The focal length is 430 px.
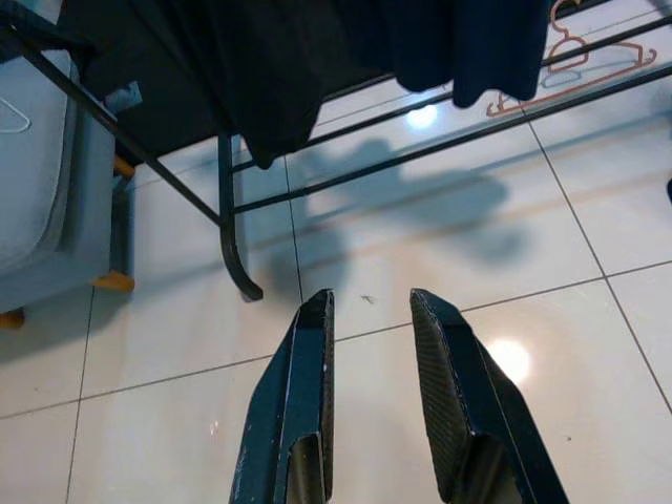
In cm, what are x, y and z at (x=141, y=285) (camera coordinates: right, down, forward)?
(-49.0, 9.5, 106.3)

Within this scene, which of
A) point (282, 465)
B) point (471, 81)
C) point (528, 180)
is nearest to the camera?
point (282, 465)

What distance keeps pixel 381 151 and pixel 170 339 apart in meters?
0.655

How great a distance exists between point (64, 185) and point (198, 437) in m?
0.565

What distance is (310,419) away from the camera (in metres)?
0.070

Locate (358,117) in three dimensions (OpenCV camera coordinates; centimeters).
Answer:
(5.7, -33.0, 107.4)

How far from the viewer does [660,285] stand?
71.5cm

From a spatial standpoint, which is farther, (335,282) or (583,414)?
(335,282)

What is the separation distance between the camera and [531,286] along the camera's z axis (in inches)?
31.04

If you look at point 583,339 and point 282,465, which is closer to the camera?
point 282,465

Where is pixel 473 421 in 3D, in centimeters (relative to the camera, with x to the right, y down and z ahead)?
(2.2, 2.8, 6.9)

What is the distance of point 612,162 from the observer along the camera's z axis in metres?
0.820

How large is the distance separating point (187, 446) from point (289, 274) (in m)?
0.406

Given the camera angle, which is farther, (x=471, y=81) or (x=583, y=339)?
(x=583, y=339)

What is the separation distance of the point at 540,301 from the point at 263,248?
0.600m

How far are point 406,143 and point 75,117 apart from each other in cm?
73.9

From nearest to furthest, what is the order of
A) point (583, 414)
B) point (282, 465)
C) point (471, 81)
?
point (282, 465) → point (471, 81) → point (583, 414)

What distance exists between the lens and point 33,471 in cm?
93.2

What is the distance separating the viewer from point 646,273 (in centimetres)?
72.7

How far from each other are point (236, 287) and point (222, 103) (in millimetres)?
508

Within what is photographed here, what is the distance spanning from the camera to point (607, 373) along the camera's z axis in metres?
0.702

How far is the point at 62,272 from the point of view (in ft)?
2.810

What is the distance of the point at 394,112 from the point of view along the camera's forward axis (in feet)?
2.945
